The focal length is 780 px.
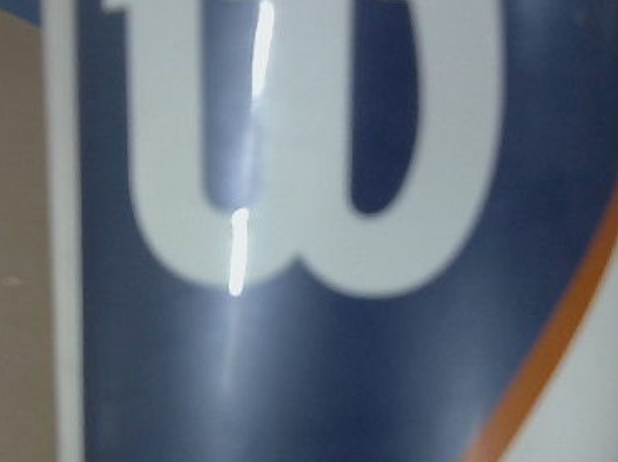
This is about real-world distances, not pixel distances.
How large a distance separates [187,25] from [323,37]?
0.015 metres

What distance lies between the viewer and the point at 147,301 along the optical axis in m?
0.092

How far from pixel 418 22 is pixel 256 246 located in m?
0.029

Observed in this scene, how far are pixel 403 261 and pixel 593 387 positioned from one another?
3.4 cm

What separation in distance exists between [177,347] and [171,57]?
0.034 metres

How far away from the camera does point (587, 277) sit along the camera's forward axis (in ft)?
0.312

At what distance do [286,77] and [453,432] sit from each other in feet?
0.145

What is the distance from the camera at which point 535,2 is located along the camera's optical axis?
0.088 m

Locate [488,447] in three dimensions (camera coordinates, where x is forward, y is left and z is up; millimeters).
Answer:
(91, -21, -25)

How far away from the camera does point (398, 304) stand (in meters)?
0.087

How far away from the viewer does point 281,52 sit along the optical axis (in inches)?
3.38

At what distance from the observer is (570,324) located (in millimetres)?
94

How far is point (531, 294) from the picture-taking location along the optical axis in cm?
9.1

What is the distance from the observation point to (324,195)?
0.086 metres

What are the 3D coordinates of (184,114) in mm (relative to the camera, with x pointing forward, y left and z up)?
(89, 14, 13)

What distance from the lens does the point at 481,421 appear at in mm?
90

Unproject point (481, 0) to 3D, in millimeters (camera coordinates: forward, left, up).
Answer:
(87, -18, 24)

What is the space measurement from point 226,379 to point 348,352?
0.014 metres
